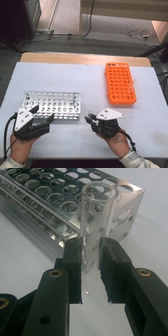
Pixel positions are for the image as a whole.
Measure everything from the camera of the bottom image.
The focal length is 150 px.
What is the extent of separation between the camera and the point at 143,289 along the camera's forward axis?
0.06 metres

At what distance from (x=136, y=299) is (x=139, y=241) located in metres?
0.17

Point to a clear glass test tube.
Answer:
(96,213)

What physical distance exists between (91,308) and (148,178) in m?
0.31

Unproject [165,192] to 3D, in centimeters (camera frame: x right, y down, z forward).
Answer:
(16.0, -11.6, 30.2)

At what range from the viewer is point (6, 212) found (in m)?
0.27

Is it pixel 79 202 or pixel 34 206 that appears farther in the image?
pixel 34 206

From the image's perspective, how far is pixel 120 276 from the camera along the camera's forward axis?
78 millimetres

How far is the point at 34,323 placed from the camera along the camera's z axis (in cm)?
4.7

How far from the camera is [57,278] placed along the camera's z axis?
70 millimetres

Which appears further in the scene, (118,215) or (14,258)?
(14,258)

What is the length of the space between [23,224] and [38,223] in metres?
0.05

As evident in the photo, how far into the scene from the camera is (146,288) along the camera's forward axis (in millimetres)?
63

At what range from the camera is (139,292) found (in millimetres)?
64

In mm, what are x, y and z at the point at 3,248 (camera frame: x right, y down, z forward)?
(-120, -6, 223)

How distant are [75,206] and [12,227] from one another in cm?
13.8

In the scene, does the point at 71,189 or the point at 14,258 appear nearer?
the point at 71,189

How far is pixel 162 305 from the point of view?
54mm
